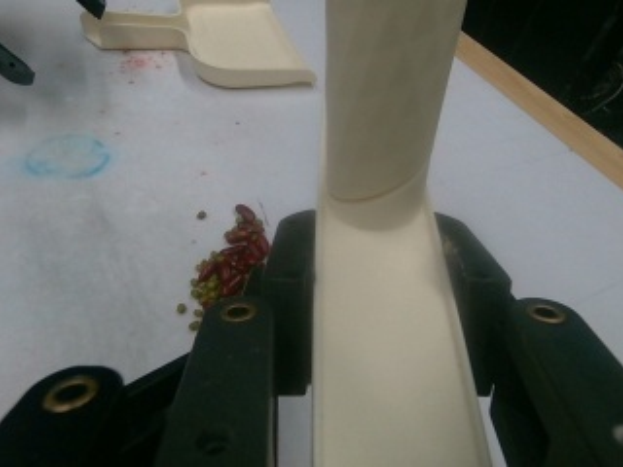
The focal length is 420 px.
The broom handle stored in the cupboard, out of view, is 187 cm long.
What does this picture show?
A black gripper holds a cream-coloured plastic tool above a white surface, with a small pile of red beans and green beans and a cream dustpan-like scoop nearby.
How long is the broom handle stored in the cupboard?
The broom handle is 187 cm long.
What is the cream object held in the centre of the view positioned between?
It is between the black jaws of the gripper.
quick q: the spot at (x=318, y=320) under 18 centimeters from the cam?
yes
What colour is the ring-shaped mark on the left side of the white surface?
Light blue
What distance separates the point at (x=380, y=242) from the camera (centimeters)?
around 9.3 centimeters
